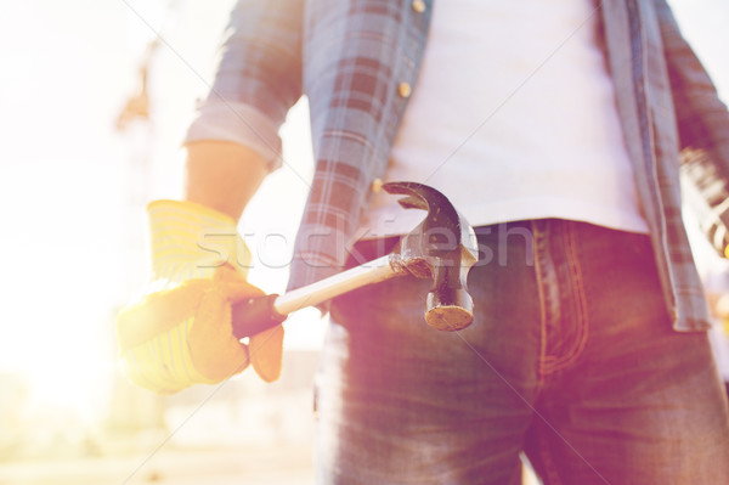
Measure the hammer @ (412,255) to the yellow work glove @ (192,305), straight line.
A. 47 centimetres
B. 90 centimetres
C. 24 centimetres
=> C
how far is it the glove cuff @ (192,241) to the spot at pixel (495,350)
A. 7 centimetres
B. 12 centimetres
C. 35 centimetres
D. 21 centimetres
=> C
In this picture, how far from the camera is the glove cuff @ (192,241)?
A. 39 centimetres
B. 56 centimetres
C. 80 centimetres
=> C
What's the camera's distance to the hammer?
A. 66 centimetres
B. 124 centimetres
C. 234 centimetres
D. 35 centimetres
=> A
